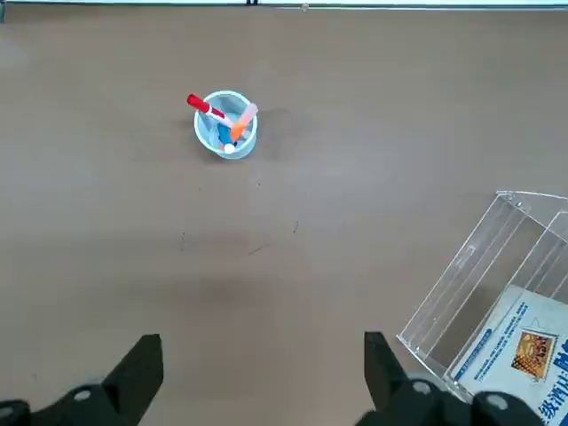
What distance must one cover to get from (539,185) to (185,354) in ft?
2.263

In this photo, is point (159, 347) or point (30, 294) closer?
point (159, 347)

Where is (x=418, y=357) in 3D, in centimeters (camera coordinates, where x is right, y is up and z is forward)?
(23.1, -24.8, 59.3)

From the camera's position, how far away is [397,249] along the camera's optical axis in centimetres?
60.1

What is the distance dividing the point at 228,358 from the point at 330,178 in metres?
0.362

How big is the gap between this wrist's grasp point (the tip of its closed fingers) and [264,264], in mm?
444

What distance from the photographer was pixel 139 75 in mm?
584

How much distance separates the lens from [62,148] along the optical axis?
0.586 meters

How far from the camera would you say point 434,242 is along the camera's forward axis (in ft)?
1.973

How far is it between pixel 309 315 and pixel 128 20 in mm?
595

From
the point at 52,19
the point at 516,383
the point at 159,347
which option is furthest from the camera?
the point at 52,19

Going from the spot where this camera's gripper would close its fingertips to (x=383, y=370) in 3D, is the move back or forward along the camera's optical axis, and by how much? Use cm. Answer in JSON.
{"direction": "back", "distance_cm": 4.7}

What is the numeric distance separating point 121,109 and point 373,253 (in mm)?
501

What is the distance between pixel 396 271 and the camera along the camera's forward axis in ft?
1.976

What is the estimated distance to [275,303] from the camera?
1.971 ft

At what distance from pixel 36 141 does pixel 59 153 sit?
44 millimetres

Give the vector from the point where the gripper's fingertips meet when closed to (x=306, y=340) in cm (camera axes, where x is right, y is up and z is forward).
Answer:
(4.6, -16.7, 44.8)

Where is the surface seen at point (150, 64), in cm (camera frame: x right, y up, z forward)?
(-23.0, 25.7, 58.4)

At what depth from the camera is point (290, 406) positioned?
1.994ft

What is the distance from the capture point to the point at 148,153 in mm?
589

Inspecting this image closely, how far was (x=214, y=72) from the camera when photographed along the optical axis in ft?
1.922

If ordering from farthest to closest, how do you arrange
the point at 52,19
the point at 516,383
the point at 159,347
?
the point at 52,19, the point at 516,383, the point at 159,347

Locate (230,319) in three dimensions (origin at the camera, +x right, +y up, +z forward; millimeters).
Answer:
(-96, -183, 600)

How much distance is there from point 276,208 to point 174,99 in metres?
0.255

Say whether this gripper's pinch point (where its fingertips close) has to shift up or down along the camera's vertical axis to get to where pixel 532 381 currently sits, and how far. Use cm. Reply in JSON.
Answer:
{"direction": "down", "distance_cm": 15.2}

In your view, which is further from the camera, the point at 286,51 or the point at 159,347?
the point at 286,51

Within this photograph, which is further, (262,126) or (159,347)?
(262,126)
